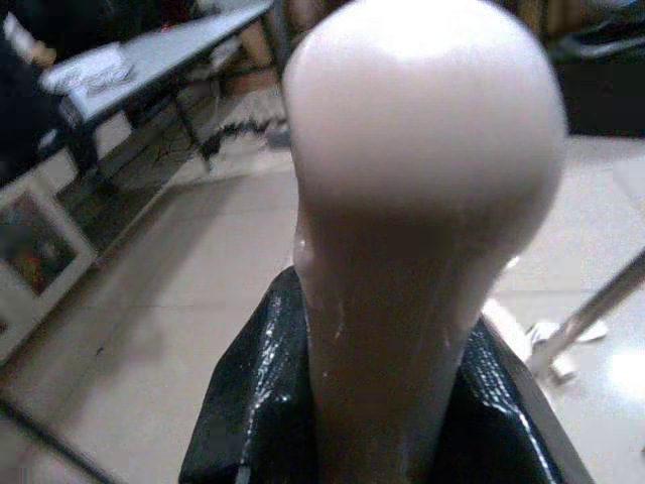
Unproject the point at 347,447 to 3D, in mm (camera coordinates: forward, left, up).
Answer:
(61, -3, -30)

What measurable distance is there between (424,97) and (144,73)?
108.1 cm

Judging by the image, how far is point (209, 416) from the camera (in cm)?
6.0

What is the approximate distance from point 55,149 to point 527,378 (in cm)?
82.1

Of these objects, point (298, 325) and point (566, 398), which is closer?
point (298, 325)

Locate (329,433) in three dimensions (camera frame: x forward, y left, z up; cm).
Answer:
(6.0, -0.1, -2.8)

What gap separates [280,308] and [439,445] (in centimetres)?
3.2

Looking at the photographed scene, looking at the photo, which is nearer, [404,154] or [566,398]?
[404,154]

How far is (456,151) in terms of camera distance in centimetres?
4.9

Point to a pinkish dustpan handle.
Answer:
(423, 202)

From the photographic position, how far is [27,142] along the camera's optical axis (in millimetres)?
650

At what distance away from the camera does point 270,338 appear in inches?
2.44

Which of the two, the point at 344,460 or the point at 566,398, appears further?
the point at 566,398

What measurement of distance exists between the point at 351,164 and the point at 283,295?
27mm

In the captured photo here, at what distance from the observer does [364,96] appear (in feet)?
0.163

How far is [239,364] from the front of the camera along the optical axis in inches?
2.39

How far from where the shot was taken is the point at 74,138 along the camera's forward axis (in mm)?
709

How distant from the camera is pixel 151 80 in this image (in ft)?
2.969
